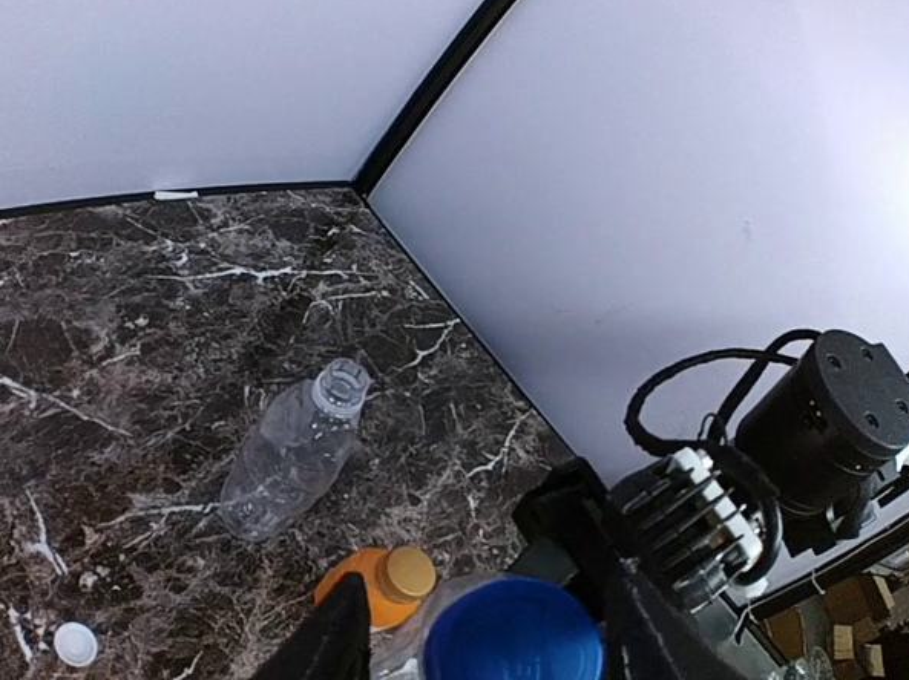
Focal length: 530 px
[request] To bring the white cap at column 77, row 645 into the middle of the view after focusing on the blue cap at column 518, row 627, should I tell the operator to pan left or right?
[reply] left
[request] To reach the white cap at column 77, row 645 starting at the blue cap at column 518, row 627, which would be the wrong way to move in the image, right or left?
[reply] right
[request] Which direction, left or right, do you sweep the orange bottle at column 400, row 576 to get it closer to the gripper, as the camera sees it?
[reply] right
